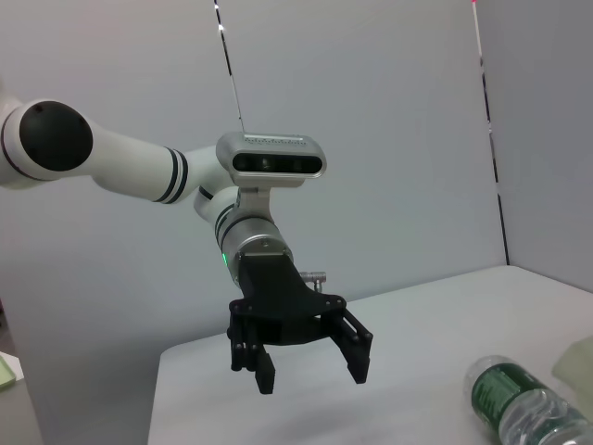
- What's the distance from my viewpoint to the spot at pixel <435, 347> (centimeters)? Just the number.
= 70.2
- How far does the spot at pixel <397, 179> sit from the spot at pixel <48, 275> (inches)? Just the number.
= 22.3
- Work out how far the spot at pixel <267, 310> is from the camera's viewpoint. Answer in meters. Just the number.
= 0.424
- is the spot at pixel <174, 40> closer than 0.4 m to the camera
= Nope.
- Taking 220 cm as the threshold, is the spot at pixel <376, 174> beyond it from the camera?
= Nope.
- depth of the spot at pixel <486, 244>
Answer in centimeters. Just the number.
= 97.7
